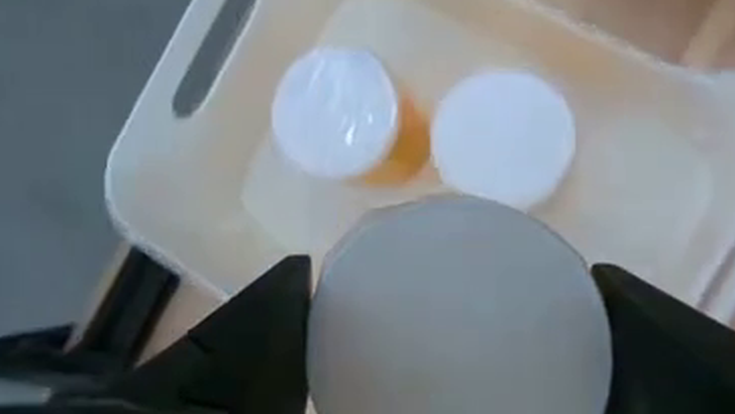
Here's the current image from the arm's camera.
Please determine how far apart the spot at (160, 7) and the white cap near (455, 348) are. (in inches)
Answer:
approx 41.3 inches
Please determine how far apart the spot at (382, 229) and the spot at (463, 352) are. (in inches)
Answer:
approx 0.8 inches
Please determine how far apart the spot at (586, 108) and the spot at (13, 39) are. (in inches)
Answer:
approx 44.4 inches
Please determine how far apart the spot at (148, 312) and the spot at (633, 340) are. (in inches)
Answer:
approx 10.5 inches
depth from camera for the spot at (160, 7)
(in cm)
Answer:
Approximately 102.8 centimetres.
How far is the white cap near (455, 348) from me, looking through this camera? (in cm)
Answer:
Close to 9.1 centimetres.
